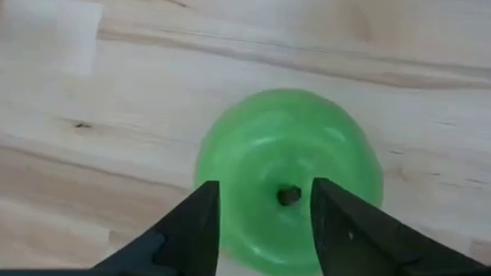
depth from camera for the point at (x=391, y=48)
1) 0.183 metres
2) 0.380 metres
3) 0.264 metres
1

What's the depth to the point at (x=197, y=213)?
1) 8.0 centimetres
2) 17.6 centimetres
1

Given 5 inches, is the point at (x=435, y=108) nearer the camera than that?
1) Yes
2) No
2

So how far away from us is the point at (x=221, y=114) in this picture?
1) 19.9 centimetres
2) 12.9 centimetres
1

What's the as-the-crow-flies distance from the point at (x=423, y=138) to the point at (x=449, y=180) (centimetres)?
2.4 centimetres

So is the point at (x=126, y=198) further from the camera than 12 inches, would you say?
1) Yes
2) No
2

